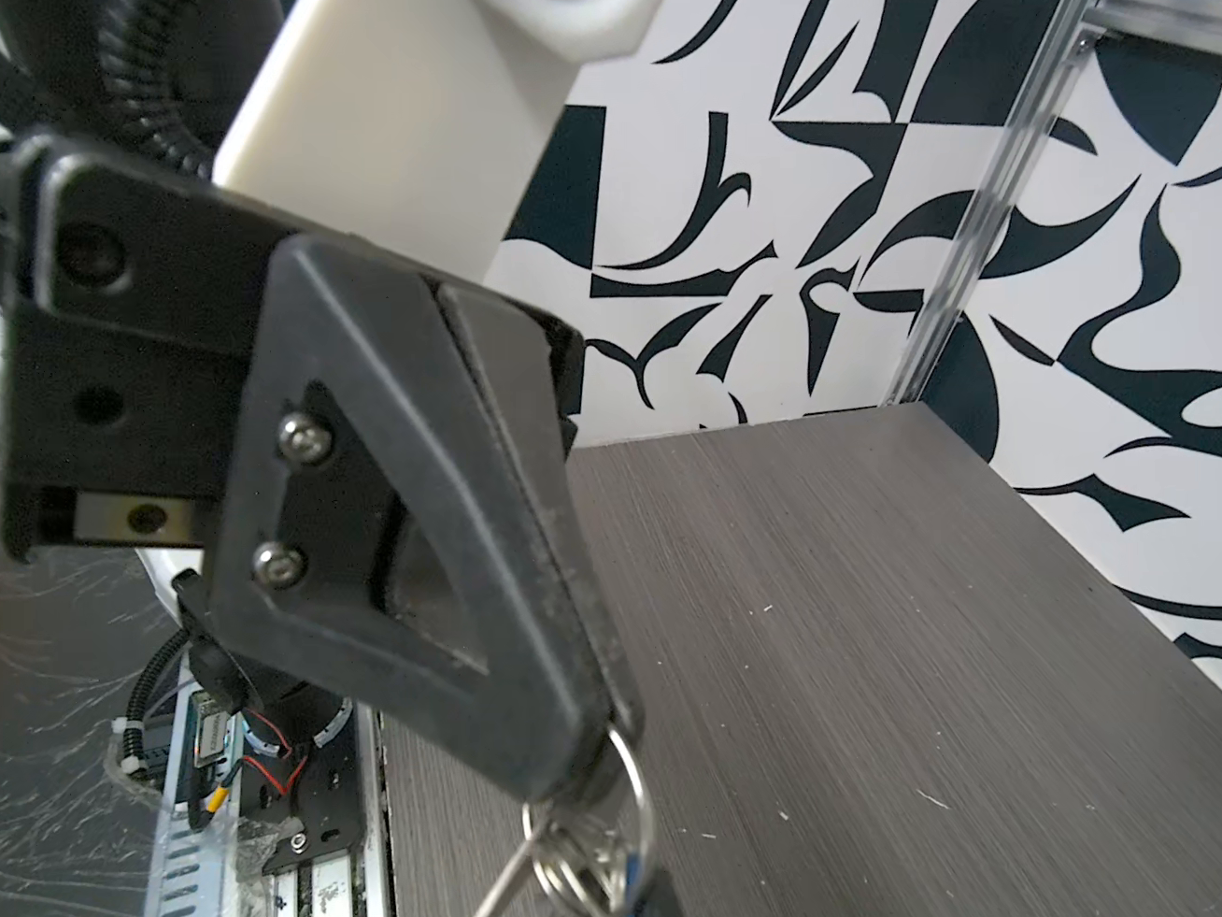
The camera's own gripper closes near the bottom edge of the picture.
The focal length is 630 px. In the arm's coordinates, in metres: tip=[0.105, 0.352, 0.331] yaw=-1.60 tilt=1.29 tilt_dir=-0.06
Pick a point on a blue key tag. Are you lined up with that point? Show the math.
Blue key tag: at (625, 911)
Spot straight below the gripper: (611, 900)
Gap right in the image: about 0.001 m
Gap up in the image: about -0.006 m
Image right, in the arm's axes = (cos(yaw), sin(yaw)) = (cos(-1.60), sin(-1.60)) = (-0.029, -1.000)
Image up, in the arm's axes = (-sin(yaw), cos(yaw)) = (1.000, -0.029)
Move = gap right * image right + gap up * image up = 0.001 * (-0.029, -1.000) + (-0.006) * (1.000, -0.029) = (-0.006, -0.001) m
New position = tip + move = (0.105, 0.352) + (-0.006, -0.001) = (0.099, 0.351) m
Distance to move = sqrt((-0.006)^2 + (-0.001)^2) = 0.006 m
Lined up (within 0.02 m)? 0.006 < 0.02, so yes
